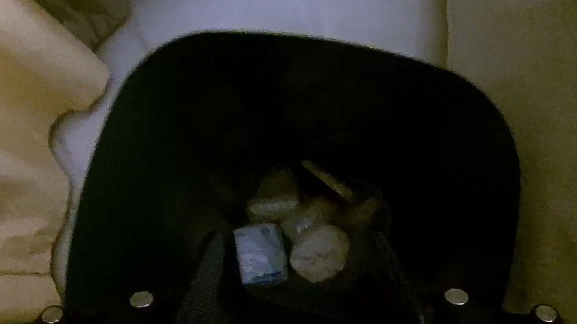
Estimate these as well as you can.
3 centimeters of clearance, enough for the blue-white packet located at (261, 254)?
no

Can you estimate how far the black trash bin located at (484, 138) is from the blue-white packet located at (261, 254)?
about 298 millimeters

